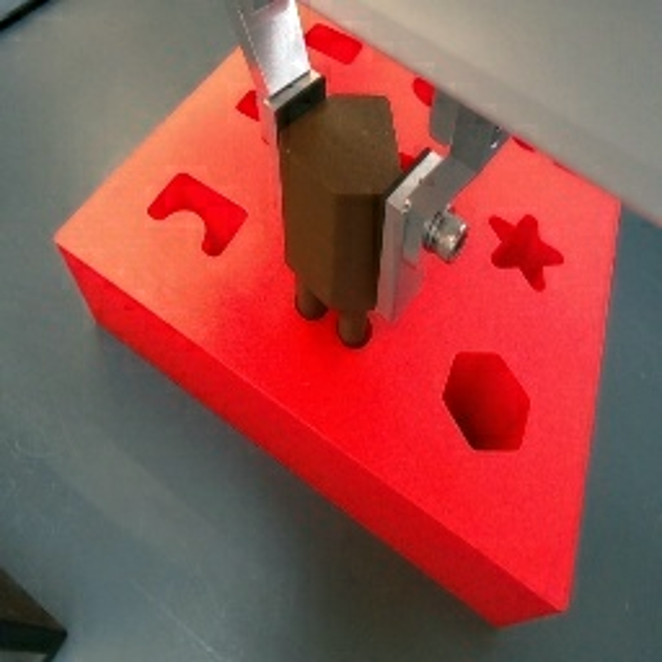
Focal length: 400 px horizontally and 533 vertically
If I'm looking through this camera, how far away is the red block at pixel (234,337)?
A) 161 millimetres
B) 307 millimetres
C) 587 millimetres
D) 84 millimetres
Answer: A
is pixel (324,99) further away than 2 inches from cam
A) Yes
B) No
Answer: A
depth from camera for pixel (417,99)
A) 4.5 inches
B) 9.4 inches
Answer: B
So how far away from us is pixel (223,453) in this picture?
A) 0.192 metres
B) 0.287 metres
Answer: A
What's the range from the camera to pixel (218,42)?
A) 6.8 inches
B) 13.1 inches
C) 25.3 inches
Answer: B
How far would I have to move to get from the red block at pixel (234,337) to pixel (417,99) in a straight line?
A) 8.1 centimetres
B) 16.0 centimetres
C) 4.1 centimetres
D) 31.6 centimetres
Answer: B
